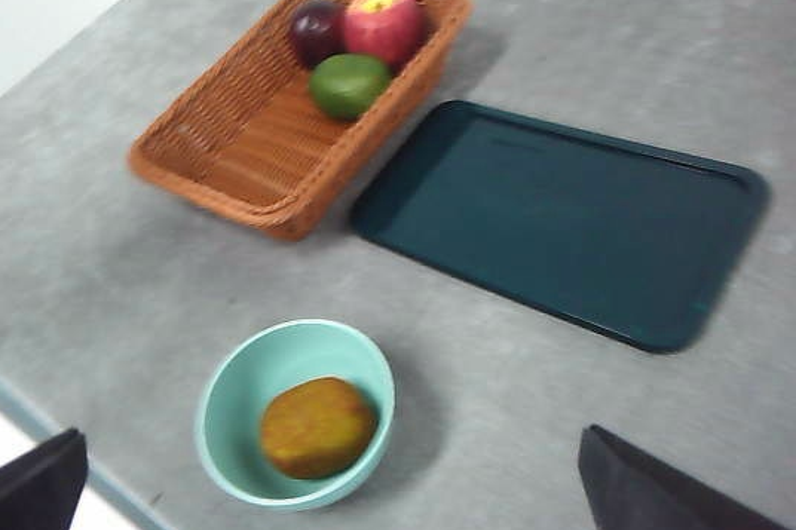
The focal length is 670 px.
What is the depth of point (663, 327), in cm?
41.6
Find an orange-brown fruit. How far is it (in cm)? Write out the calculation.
Position in the image: (318, 428)
Opposite edges: (265, 455), (370, 402)
Size in the image = sqrt((370 - 265)**2 + (455 - 402)**2) = 118 px
Actual size ~ 7.1 cm
Depth = focal length * actual size / size in the image = 670 * 7.1 / 118 = 40.3 cm
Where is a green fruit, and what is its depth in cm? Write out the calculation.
Position in the image: (352, 85)
Opposite edges: (320, 109), (373, 57)
Size in the image = sqrt((373 - 320)**2 + (109 - 57)**2) = 74 px
Actual size ~ 6.2 cm
Depth = focal length * actual size / size in the image = 670 * 6.2 / 74 = 56.1 cm
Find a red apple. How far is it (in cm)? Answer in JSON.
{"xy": [382, 21], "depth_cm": 56.6}
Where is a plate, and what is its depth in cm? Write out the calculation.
Position in the image: (560, 217)
Opposite edges: (400, 147), (731, 273)
Size in the image = sqrt((731 - 400)**2 + (273 - 147)**2) = 354 px
Actual size ~ 26.6 cm
Depth = focal length * actual size / size in the image = 670 * 26.6 / 354 = 50.3 cm
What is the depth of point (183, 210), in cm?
60.4
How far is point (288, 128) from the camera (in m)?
0.61
